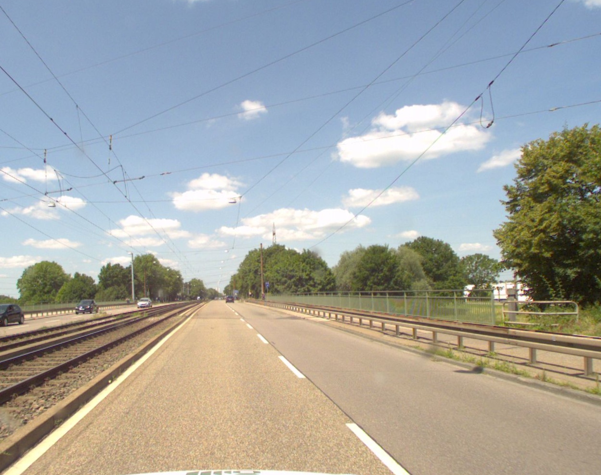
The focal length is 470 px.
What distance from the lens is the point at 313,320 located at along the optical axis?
25253mm

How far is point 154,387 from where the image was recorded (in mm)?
7364

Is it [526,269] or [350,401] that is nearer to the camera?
[350,401]

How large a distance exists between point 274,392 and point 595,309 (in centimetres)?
1250

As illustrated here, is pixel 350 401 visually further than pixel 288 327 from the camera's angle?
No

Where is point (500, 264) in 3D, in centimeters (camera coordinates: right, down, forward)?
(876, 137, 2339)

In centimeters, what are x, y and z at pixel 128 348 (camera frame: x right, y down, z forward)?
(-451, 281, 1129)

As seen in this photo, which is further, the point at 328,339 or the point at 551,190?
the point at 551,190

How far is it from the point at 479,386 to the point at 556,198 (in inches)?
519

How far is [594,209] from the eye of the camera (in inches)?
684

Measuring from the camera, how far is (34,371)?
8395mm

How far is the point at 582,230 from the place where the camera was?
1807 cm

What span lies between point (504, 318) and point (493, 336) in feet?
21.8

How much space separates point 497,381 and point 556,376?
2.80ft

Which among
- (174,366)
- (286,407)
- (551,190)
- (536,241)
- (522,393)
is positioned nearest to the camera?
(286,407)

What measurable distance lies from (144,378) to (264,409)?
3229mm

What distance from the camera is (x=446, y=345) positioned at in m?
13.1

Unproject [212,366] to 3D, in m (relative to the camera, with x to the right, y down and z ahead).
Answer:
(-1.92, 2.69, 9.45)

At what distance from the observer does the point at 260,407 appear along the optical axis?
6075mm

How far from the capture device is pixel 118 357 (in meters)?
9.99

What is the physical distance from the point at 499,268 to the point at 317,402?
19247mm

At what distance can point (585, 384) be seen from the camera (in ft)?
25.9

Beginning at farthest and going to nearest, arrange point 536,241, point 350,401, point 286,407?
1. point 536,241
2. point 350,401
3. point 286,407
